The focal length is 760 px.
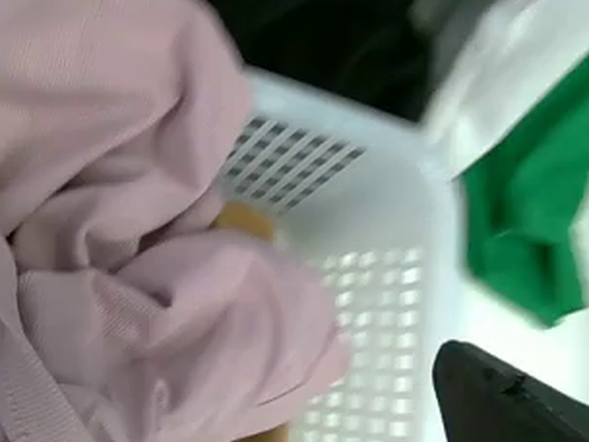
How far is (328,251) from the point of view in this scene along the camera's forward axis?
393mm

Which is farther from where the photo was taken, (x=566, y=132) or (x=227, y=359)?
(x=566, y=132)

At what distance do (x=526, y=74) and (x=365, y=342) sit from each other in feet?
0.473

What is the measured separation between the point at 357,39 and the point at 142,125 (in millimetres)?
148

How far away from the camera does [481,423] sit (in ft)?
0.426

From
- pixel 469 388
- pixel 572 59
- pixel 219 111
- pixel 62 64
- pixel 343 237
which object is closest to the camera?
pixel 469 388

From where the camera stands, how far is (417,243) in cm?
35.8

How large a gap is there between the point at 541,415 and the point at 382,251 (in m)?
0.261

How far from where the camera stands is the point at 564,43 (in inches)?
13.58

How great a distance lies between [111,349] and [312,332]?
95 millimetres

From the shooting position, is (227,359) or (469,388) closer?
(469,388)

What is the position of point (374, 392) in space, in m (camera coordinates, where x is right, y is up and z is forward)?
(0.037, -0.079, 0.349)

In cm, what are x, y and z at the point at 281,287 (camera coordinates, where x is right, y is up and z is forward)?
(-0.6, -2.9, 32.1)

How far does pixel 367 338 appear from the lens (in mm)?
361

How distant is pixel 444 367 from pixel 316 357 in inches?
7.64

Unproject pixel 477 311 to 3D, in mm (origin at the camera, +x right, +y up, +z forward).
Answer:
(119, -60, 504)

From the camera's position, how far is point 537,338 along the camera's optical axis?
52.7 cm

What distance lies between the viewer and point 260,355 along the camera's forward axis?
311 mm

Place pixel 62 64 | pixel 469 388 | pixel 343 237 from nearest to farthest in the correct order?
pixel 469 388, pixel 62 64, pixel 343 237

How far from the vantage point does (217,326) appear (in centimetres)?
30.2

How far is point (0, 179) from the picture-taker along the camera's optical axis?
11.45 inches

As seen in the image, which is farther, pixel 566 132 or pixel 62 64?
pixel 566 132

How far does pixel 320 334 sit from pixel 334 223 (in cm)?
6.8
